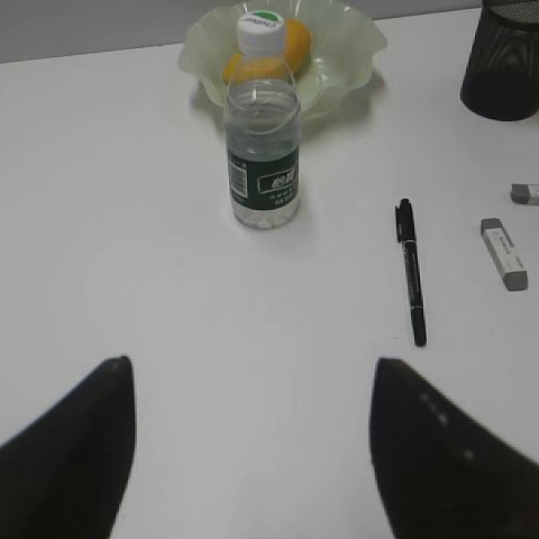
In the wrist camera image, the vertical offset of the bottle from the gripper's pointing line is 2.1cm up.
